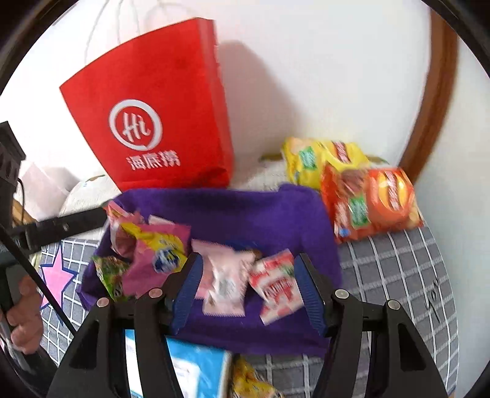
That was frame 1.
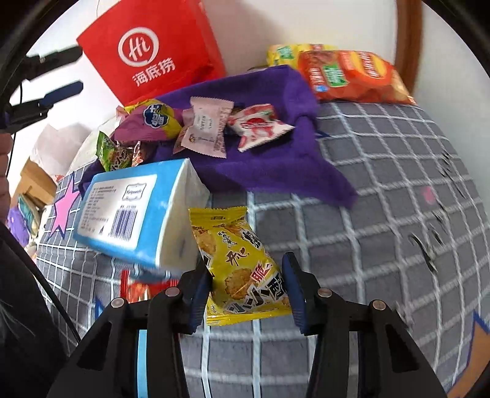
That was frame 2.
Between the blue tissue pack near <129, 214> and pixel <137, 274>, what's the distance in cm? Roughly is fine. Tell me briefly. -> Looks like 8cm.
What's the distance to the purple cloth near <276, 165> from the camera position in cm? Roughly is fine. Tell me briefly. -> The camera is 15cm from the purple cloth near <276, 165>.
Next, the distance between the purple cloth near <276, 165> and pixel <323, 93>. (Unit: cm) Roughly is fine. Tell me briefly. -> 16cm or so.
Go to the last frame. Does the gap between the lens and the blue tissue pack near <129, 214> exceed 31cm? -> Nope
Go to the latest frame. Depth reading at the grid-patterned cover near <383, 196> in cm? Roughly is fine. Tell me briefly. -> About 15cm.
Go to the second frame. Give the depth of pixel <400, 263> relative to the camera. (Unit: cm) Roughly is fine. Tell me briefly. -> The depth is 12cm.
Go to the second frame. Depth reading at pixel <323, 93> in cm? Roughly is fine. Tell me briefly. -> I'd say 21cm.
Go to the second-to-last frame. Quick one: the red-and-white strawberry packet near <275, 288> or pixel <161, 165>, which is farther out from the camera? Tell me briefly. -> It's pixel <161, 165>.
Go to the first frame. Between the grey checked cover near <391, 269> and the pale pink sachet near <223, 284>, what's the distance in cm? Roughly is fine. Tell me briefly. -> Around 24cm.
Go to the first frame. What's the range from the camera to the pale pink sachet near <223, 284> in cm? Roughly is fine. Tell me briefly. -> Depth: 18cm.
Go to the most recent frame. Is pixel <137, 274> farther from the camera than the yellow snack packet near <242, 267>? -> Yep
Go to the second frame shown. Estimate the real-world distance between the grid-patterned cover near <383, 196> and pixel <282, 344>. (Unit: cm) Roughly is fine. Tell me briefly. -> 16cm or so.
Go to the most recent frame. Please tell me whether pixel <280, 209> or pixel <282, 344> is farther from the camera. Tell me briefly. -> Pixel <280, 209>, I'd say.
